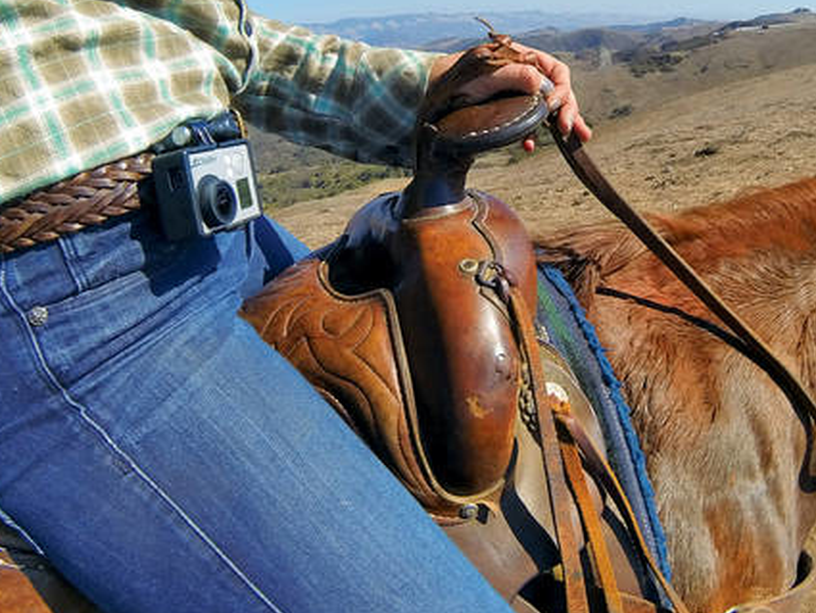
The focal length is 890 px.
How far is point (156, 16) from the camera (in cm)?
66.8
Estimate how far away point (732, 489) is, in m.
0.924
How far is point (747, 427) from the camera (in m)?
0.946
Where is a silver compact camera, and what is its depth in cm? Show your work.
Position in the image: (206, 181)
Opposite edges: (189, 237), (223, 118)
Span in the image = √((223 − 189)² + (237 − 118)²) = 124 px
Actual span ≈ 8.8 cm
Distance from the camera = focal length × actual span / span in the image = 890 × 8.8 / 124 = 63.2 cm
